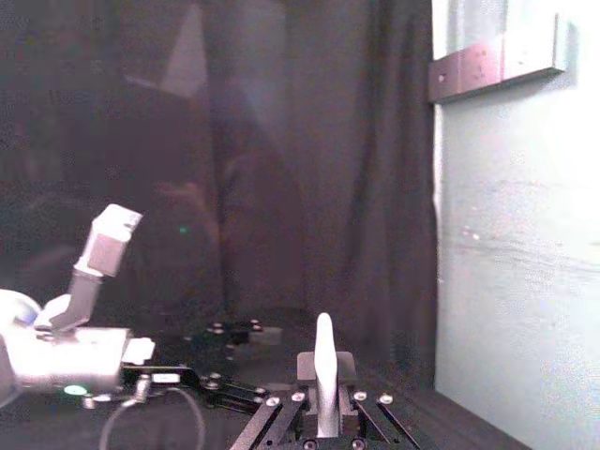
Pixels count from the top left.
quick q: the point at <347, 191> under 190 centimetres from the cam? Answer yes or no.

yes

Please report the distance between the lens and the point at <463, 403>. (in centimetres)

83.2 centimetres

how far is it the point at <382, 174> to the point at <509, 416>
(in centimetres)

56.7 centimetres

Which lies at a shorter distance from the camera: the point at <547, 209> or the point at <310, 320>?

the point at <547, 209>

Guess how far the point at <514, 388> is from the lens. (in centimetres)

72.6 centimetres

